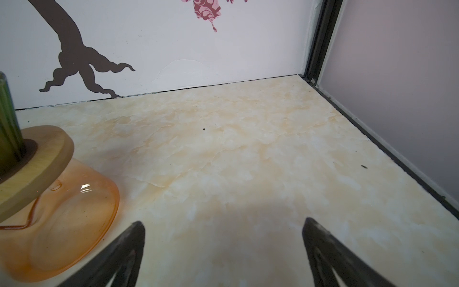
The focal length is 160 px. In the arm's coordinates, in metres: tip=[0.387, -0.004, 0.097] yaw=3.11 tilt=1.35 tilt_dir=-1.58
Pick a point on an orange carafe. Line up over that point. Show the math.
Orange carafe: at (64, 223)
Going straight down, the gripper lands at: (228, 271)
Gap right in the image ≈ -0.195 m
Gap up in the image ≈ 0.047 m
Image right, in the arm's axes = (cos(yaw), sin(yaw)) = (cos(3.11), sin(3.11)) = (-1.000, 0.032)
Image up, in the arm's axes = (-sin(yaw), cos(yaw)) = (-0.032, -1.000)
Move = gap right × image right + gap up × image up = -0.195 × (-1.000, 0.032) + 0.047 × (-0.032, -1.000) = (0.193, -0.053) m
New position = tip + move = (0.387, -0.004) + (0.193, -0.053) = (0.580, -0.057) m
Distance to move = √(0.193² + (-0.053)²) = 0.200 m
Lined up to begin with (within 0.02 m)? 0.200 ≥ 0.02, so no
